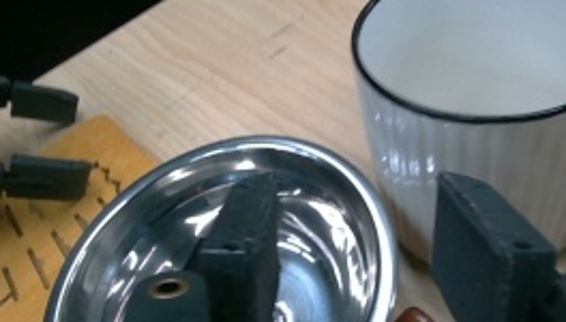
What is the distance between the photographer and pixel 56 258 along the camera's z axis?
25.4 centimetres

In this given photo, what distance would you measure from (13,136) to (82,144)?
0.083 metres

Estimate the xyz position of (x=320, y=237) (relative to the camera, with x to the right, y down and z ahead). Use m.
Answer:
(0.016, 0.032, 0.193)

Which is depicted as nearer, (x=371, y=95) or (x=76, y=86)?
(x=371, y=95)

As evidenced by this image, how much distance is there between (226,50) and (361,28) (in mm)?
212

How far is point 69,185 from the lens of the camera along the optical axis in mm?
265

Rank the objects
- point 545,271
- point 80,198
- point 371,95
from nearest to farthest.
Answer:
point 545,271
point 371,95
point 80,198

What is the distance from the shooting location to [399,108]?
0.131 meters

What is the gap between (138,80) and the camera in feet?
1.202

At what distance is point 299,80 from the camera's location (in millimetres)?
309

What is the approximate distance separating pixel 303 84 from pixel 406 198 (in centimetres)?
15.5

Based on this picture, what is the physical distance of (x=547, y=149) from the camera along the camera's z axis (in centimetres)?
12.1

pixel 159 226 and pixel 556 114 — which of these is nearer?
pixel 556 114

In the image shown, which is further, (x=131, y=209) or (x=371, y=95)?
(x=131, y=209)

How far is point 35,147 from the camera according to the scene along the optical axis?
0.344 meters

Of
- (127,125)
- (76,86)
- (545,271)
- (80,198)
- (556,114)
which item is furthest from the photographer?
(76,86)

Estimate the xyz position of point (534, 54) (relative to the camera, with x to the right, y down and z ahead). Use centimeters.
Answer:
(9.6, -4.1, 17.2)

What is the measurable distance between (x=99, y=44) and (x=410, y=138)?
362 millimetres

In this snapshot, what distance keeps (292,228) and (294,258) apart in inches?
0.51

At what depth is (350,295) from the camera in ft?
0.566

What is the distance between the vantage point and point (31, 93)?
33.2 cm

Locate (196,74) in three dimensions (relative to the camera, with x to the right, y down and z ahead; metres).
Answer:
(-0.062, -0.063, 0.349)

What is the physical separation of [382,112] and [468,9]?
70mm
